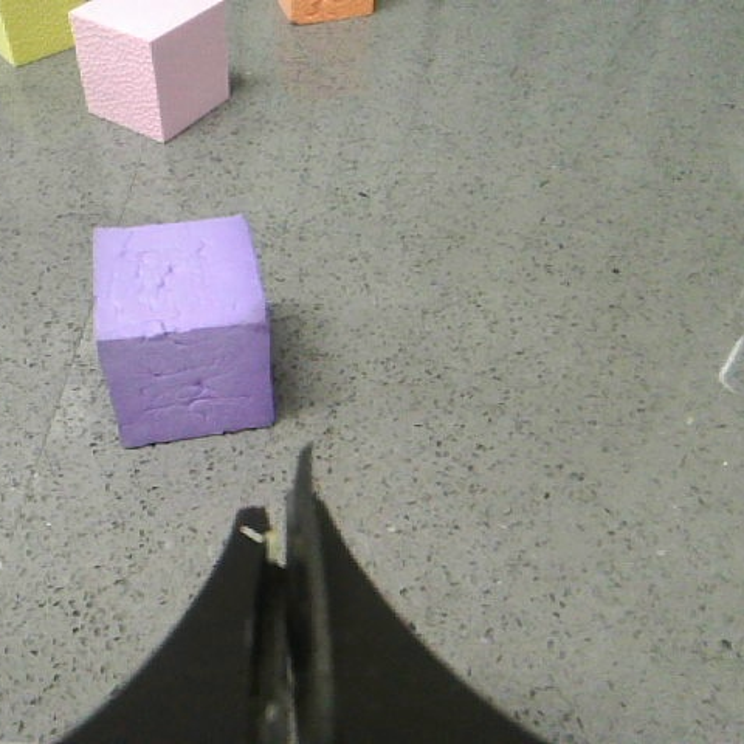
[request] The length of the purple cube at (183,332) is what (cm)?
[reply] 8.1 centimeters
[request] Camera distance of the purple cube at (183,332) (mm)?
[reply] 253 millimeters
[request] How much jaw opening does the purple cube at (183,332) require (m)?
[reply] 0.057 meters
